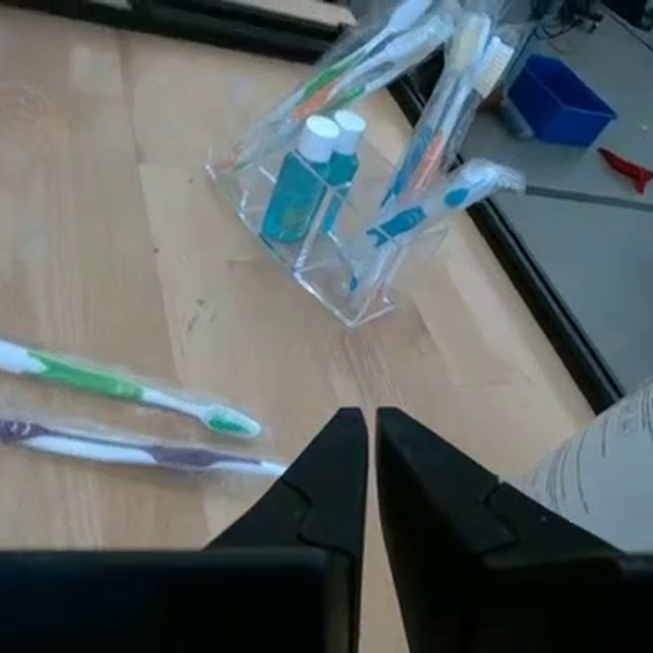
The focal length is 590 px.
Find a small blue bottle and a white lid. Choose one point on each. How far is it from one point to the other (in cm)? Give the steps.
Small blue bottle: pixel (298, 191), depth ≈ 38.4 cm
White lid: pixel (321, 133), depth ≈ 36.1 cm
Difference across the image ≈ 3.4 cm
Depth difference = 38.4 - 36.1 = 2.3 cm
Total distance = √(difference across the image² + depth difference²) = √(3.4² + 2.3²) = 4.1 cm
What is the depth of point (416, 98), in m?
0.64
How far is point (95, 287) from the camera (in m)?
0.35
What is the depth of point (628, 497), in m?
0.22
